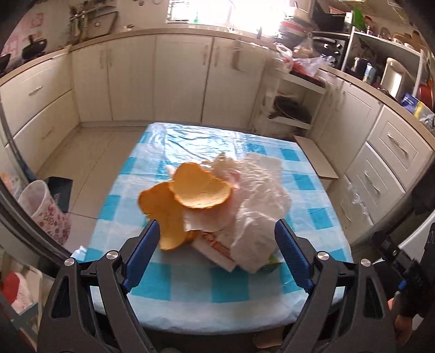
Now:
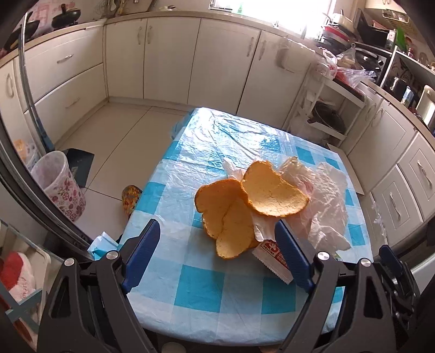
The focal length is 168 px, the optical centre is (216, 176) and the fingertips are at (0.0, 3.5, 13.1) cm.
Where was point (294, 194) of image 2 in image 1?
[222, 186]
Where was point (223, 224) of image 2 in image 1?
[167, 222]
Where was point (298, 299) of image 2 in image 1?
[251, 289]
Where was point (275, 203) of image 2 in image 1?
[206, 197]
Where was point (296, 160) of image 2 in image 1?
[224, 155]
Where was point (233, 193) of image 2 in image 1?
[169, 194]
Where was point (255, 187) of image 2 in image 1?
[187, 186]
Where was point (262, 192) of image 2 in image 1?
[194, 189]
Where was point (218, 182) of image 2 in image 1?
[156, 186]
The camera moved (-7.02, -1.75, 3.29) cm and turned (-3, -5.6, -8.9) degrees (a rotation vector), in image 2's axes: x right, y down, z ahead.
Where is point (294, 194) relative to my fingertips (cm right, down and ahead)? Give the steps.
In image 1: (222, 186)
Lens distortion: too large to triangulate
Depth by eye ≈ 19.5 cm
Right of the camera ≈ 9.9 cm
Down from the camera ≈ 2.2 cm
Offset = (right, down, depth) - fingertips = (9.9, 2.2, 19.5) - (0.0, 3.5, 13.1) = (9.9, -1.3, 6.4) cm
Between the fingers? no
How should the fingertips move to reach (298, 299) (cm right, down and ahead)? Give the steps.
In image 1: (251, 289)
Lens distortion: too large to triangulate
Depth by eye ≈ 16.9 cm
Right of the camera ≈ 11.7 cm
Down from the camera ≈ 17.6 cm
Offset = (right, down, depth) - fingertips = (11.7, 17.6, 16.9) - (0.0, 3.5, 13.1) = (11.7, 14.1, 3.8) cm
Between the fingers? no
